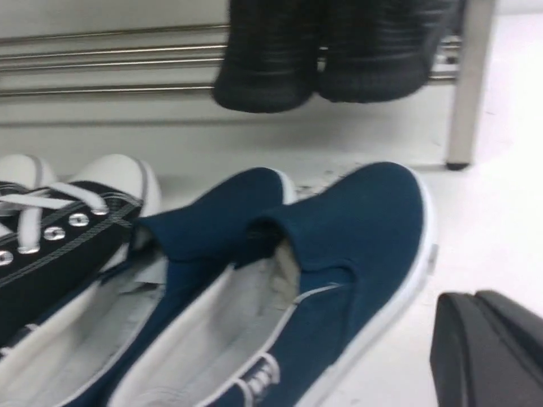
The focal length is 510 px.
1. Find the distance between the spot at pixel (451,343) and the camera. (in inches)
4 inches
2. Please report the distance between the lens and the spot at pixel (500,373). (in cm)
9 centimetres
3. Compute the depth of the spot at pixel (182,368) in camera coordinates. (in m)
0.23 metres
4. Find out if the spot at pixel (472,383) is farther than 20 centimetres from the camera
no
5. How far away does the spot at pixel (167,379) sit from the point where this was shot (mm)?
222 millimetres
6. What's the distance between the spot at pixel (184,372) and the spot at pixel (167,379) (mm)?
9 millimetres
